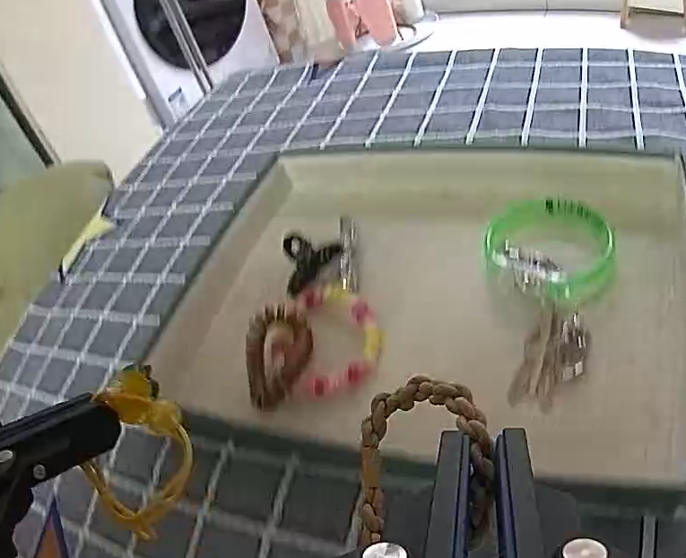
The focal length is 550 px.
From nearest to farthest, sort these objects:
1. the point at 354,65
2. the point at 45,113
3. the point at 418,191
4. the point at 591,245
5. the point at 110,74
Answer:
1. the point at 591,245
2. the point at 418,191
3. the point at 354,65
4. the point at 45,113
5. the point at 110,74

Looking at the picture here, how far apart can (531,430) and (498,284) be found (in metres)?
0.091

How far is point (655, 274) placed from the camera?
0.872ft

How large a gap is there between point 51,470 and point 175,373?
0.169 meters

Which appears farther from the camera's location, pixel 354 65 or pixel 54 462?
pixel 354 65

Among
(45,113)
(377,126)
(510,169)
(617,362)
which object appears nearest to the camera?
(617,362)

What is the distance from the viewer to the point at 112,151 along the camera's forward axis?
3.887 ft

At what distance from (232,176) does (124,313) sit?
0.156 metres

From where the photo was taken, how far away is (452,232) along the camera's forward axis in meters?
0.335

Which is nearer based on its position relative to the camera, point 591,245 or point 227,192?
point 591,245

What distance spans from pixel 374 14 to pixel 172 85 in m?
0.733

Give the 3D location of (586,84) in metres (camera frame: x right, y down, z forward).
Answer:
(0.198, -0.169, 0.414)

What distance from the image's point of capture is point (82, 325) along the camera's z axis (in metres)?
0.418

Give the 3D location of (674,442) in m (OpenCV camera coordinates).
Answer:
(0.143, 0.072, 0.202)

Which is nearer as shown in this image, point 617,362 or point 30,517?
point 617,362

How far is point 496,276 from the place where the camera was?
0.298m

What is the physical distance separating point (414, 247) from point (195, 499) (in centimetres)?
19.6

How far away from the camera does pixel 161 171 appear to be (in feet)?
1.779

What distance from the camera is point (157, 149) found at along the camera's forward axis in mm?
583

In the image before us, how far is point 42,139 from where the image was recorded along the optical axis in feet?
3.322

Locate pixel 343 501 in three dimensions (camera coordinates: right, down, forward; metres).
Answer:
(-0.003, 0.104, 0.245)

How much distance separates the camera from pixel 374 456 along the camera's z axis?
0.146 meters

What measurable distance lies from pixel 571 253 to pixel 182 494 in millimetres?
257
